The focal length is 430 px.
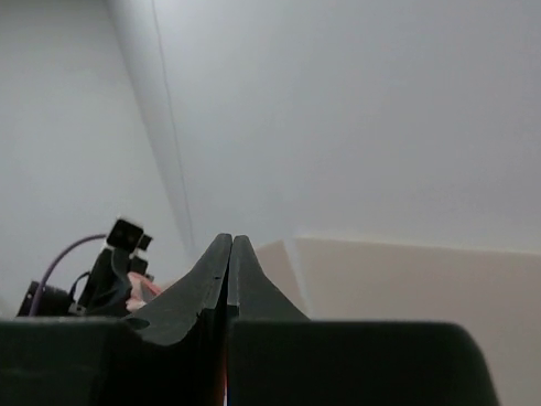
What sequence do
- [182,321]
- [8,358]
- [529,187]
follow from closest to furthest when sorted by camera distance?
1. [8,358]
2. [182,321]
3. [529,187]

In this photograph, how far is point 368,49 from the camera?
1.967ft

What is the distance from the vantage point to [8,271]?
183.4cm

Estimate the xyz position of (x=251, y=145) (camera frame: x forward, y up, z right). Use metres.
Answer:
(1.024, 0.138, -0.045)

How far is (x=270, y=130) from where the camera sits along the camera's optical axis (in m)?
0.922

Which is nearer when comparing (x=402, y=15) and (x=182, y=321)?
(x=182, y=321)

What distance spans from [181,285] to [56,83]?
2170mm

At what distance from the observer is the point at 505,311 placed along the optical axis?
489mm

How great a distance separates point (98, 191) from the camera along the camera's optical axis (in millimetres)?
1966

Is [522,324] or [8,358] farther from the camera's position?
[522,324]

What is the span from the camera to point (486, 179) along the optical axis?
0.494 meters

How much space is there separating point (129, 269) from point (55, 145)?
1626 mm

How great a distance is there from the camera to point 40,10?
6.409 ft

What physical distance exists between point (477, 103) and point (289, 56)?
1.295 ft

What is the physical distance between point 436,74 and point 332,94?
21.3 cm

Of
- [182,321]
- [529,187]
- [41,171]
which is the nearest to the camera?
[182,321]

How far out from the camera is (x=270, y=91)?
0.876 m

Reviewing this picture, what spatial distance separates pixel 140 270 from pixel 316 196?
0.384 meters

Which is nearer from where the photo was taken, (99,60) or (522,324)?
(522,324)

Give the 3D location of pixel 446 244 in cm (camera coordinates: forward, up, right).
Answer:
(57.1, -5.3, 22.8)

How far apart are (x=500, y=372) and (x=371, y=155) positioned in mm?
323

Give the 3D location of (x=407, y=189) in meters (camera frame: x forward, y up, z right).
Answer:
(0.609, 0.020, 0.189)

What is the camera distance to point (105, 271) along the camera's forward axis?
1.760ft
